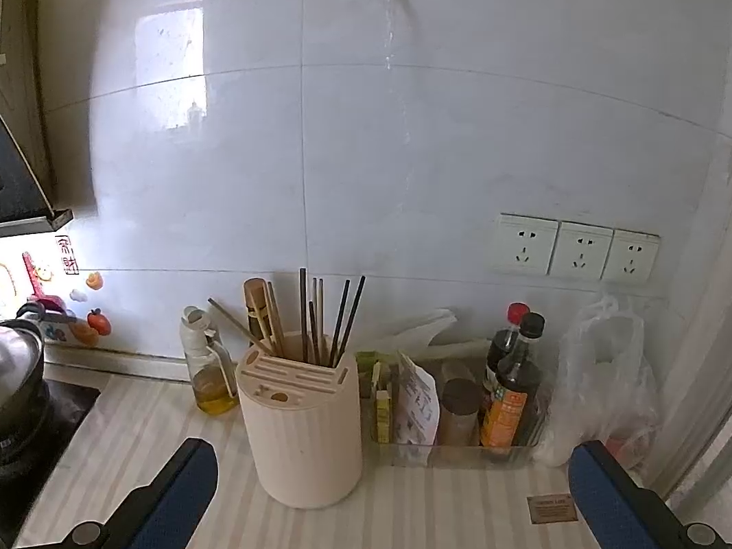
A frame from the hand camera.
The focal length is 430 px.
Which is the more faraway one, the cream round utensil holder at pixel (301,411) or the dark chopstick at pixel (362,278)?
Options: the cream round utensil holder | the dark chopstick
the dark chopstick
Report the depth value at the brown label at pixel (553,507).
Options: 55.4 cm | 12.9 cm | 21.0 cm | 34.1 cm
55.4 cm
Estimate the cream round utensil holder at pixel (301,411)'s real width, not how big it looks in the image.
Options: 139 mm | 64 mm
139 mm
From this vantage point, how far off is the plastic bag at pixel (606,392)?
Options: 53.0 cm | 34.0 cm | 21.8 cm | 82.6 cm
53.0 cm
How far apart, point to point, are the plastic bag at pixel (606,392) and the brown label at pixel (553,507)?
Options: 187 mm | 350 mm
187 mm
